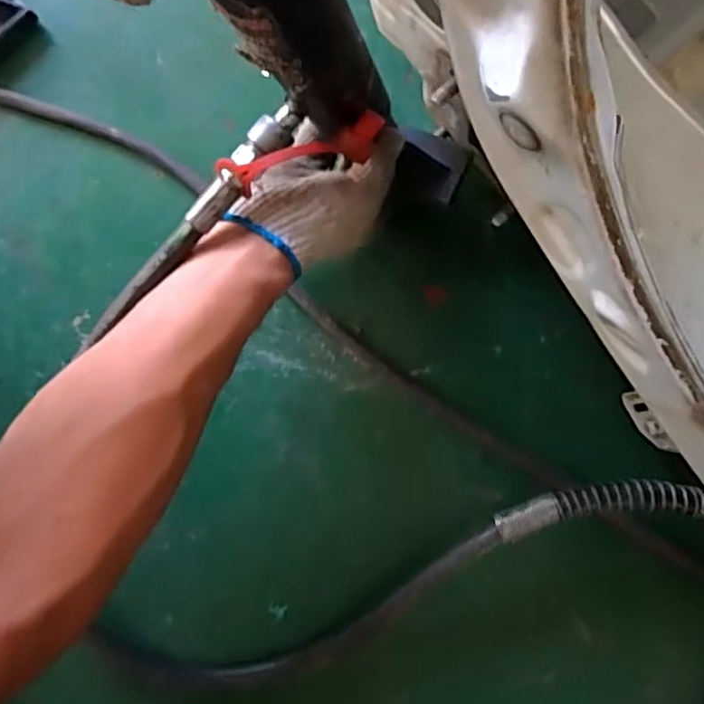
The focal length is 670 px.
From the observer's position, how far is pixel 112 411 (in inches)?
13.80

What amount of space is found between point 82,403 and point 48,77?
0.334 meters

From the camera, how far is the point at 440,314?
0.543 meters

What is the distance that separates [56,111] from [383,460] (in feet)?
1.261

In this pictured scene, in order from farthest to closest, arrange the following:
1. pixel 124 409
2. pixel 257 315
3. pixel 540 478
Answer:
pixel 540 478
pixel 257 315
pixel 124 409

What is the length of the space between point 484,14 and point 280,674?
46.2cm

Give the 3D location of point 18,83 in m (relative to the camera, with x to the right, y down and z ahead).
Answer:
(-0.274, -0.222, 0.540)

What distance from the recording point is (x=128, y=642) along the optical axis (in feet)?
1.721

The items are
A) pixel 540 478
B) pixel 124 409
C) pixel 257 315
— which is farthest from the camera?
pixel 540 478

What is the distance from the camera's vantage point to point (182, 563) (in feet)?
1.737

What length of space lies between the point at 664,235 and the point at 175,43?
0.490 meters

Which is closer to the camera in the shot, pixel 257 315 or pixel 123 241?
pixel 257 315

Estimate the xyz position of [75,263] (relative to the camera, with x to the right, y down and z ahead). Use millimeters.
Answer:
(-218, -73, 540)

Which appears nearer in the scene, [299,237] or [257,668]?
[299,237]

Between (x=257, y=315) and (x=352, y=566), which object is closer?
(x=257, y=315)

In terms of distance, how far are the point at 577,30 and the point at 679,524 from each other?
0.438 meters

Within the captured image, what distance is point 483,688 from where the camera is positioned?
0.519m

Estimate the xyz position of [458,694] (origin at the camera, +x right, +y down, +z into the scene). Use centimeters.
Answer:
(7.7, 23.9, 51.7)

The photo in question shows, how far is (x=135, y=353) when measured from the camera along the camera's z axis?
36.7 cm

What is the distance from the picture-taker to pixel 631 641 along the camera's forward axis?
532 millimetres

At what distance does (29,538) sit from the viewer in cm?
31.9

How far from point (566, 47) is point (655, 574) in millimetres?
462

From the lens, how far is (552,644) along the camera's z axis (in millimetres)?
530
